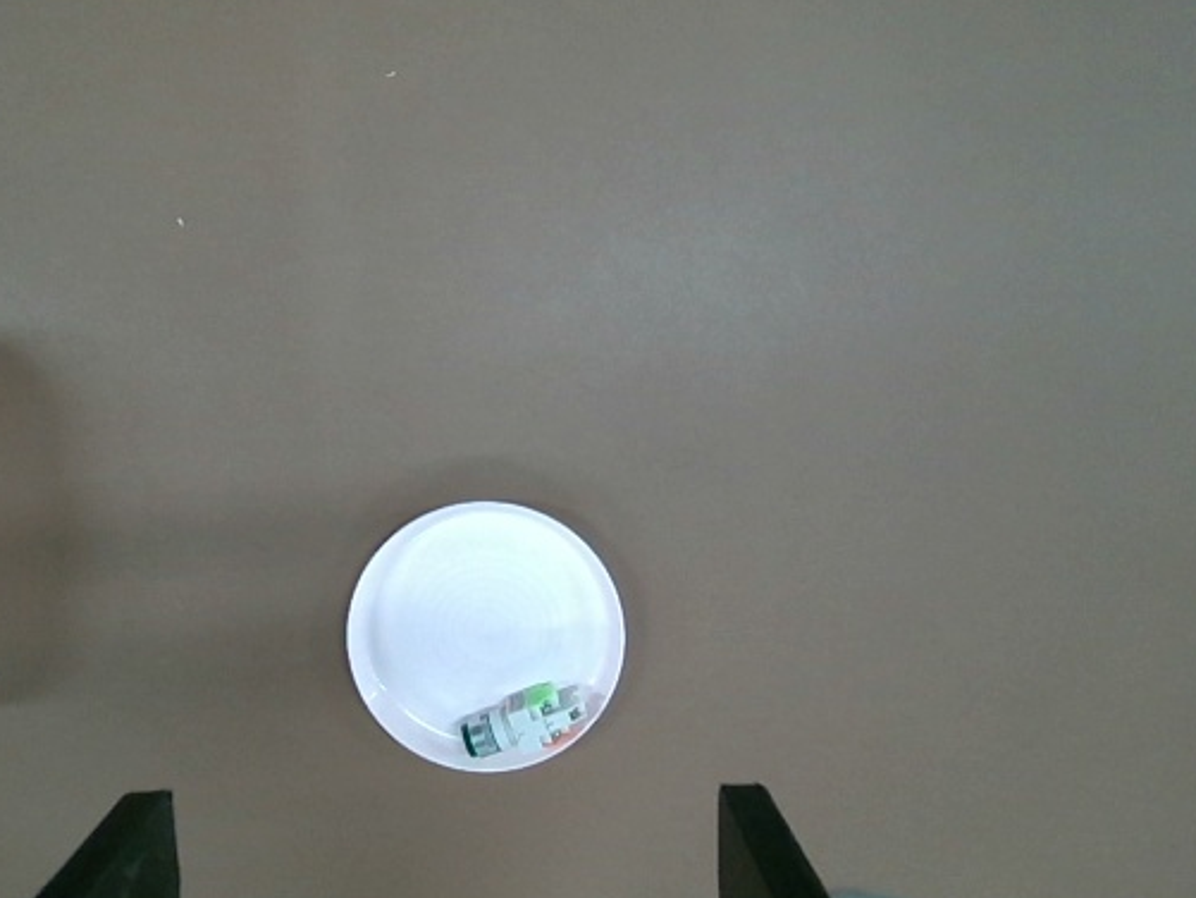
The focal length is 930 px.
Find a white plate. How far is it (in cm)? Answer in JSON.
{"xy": [485, 603], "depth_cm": 62.6}
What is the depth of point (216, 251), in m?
0.607
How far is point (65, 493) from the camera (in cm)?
62.5
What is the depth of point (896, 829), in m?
0.642
